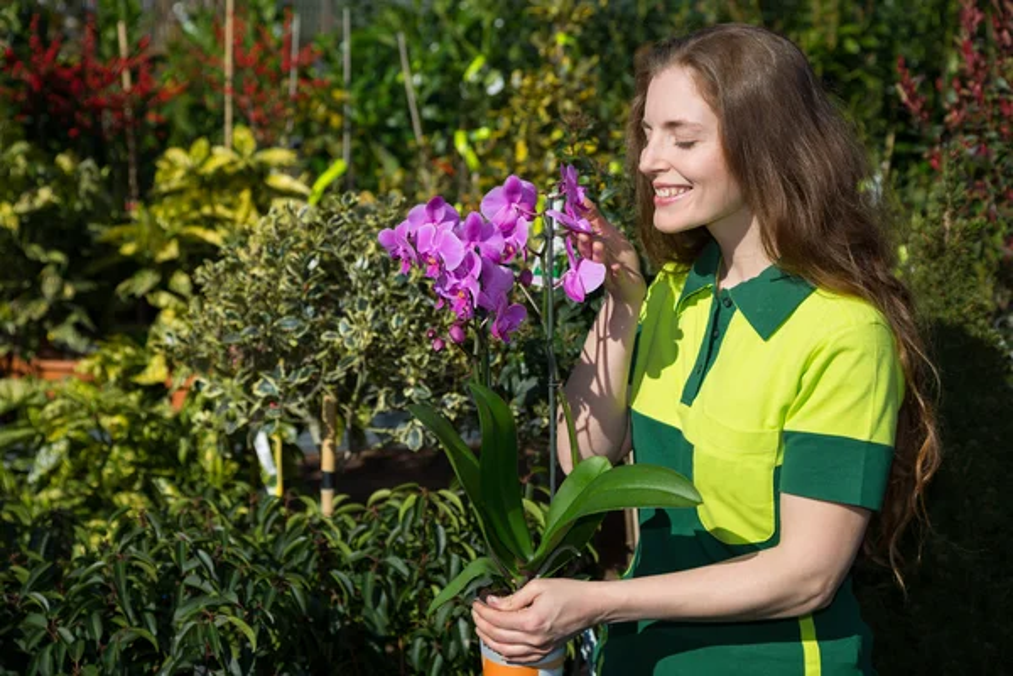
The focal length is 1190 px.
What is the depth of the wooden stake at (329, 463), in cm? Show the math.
Endpoints: (330, 394), (326, 516)
Real span ~ 30.5 cm
Span in the image = sqrt((330 - 326)**2 + (516 - 394)**2) = 122 px
Depth = focal length * real span / span in the image = 1190 * 30.5 / 122 = 297.5 cm
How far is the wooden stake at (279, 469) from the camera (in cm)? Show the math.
Endpoints: (277, 433), (280, 497)
Real span ~ 16.9 cm
Span in the image = sqrt((280 - 277)**2 + (497 - 433)**2) = 64 px
Depth = focal length * real span / span in the image = 1190 * 16.9 / 64 = 314.2 cm
